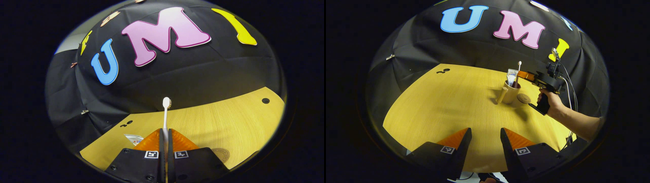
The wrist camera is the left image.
Of the surface at (194,149) and the surface at (211,128), which sits deeper in the scene?
Answer: the surface at (211,128)
From this vantage point, how far off is the surface at (155,74)? No need to be exact.
Answer: 38 centimeters
Answer this for the image: the surface at (216,88) closer to the camera than the surface at (222,111)?
Answer: no
Tell me the distance between the surface at (211,128) and the surface at (144,42). No need to be exact.
Answer: 48 centimeters
In this picture, how far from the camera is the surface at (104,77)? No need to be exact.
Answer: 45 centimeters
